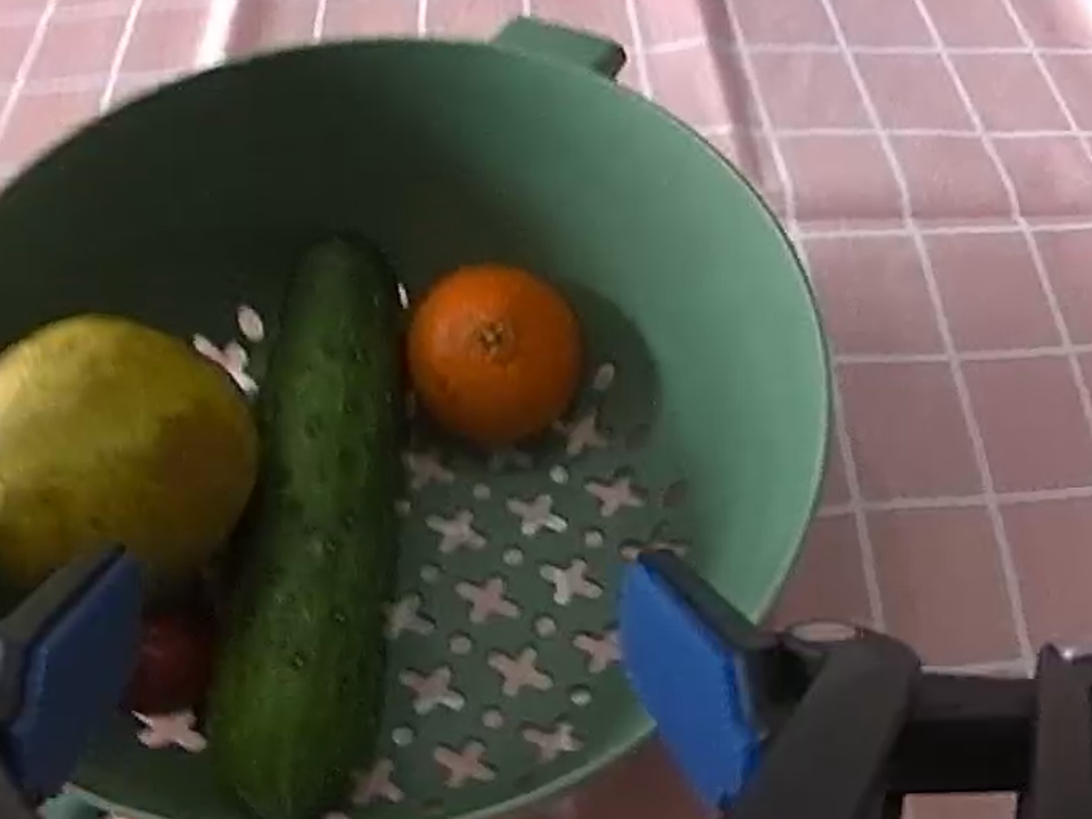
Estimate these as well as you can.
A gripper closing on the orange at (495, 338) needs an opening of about 4 centimeters.
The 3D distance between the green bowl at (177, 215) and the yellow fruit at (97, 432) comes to 9 centimeters.
